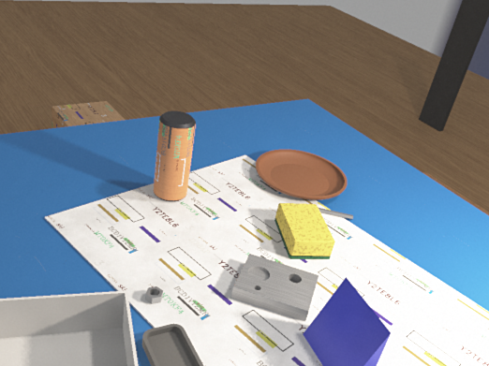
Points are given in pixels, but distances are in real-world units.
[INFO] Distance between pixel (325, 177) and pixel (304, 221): 21.6 centimetres
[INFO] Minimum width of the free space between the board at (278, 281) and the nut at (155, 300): 8.7 centimetres
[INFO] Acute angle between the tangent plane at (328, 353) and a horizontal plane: 67°
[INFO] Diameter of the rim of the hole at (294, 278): 1.8 centimetres
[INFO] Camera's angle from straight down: 60°
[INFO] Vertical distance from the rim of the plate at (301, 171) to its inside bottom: 1.5 centimetres
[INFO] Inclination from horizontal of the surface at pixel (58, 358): 0°
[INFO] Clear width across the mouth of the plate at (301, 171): 15.8 centimetres
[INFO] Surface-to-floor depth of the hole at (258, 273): 0.4 centimetres
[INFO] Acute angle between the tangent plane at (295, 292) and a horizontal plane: 0°
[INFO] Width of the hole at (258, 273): 3.0 centimetres
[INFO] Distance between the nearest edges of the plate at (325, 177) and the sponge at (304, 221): 4.5 centimetres
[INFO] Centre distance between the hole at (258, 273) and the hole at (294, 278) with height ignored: 4.9 centimetres
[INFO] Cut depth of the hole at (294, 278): 1.1 centimetres
